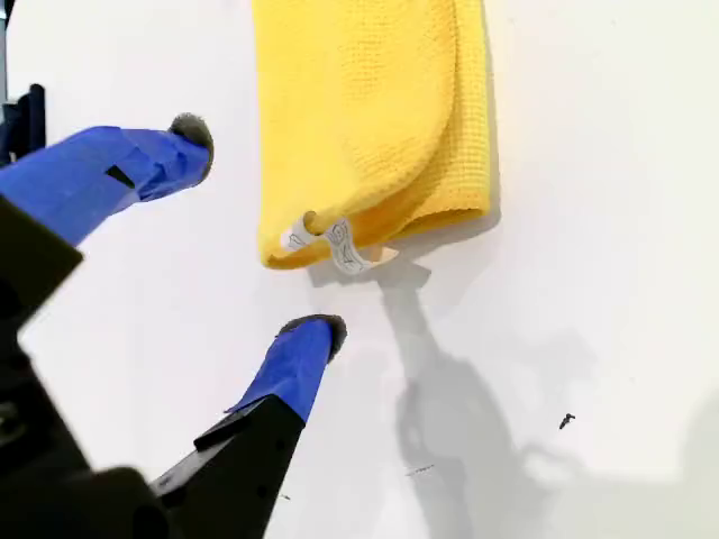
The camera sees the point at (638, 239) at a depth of 5.5 inches.
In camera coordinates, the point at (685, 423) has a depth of 5.2 inches.
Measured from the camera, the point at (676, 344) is 5.2 inches away.
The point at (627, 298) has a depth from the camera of 5.5 inches.
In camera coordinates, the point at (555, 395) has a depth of 6.0 inches.
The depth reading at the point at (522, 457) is 6.3 inches.
